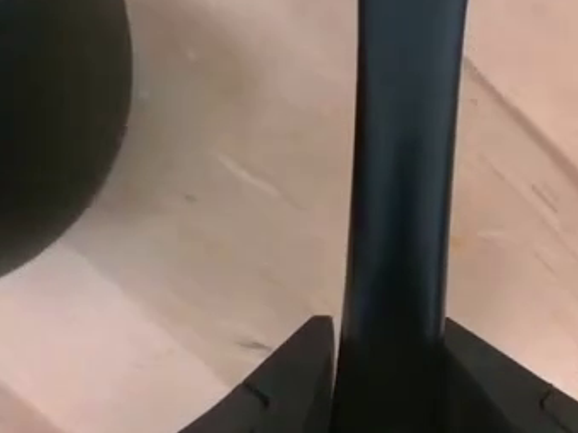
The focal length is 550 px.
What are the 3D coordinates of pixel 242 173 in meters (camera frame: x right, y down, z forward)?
(-0.010, -0.010, 0.128)

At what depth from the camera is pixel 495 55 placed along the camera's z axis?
116mm

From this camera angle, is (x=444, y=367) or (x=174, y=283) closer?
(x=444, y=367)

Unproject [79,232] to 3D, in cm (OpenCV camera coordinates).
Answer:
(-5.0, 0.4, 13.7)

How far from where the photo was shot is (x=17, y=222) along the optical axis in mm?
75

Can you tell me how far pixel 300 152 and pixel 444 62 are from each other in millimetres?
50

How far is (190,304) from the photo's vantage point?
0.135 m

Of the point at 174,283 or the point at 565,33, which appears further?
the point at 174,283

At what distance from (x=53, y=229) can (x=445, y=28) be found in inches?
2.52

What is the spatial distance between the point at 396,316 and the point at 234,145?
0.063 m

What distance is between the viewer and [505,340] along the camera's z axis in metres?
0.124

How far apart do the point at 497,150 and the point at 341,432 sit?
0.070m

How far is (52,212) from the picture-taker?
80 mm

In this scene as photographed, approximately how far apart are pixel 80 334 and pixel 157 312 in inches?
0.83

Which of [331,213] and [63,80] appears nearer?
[63,80]

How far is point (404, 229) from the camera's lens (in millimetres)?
79

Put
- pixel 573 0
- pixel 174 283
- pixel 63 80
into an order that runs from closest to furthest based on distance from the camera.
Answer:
pixel 63 80 → pixel 573 0 → pixel 174 283

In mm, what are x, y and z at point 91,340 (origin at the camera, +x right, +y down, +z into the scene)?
(-49, 31, 141)

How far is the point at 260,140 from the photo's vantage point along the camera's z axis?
127 mm

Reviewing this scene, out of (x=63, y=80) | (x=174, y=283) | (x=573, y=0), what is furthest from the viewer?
(x=174, y=283)

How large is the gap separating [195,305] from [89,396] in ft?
0.126

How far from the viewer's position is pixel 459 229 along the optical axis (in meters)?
0.122

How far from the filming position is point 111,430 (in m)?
0.144
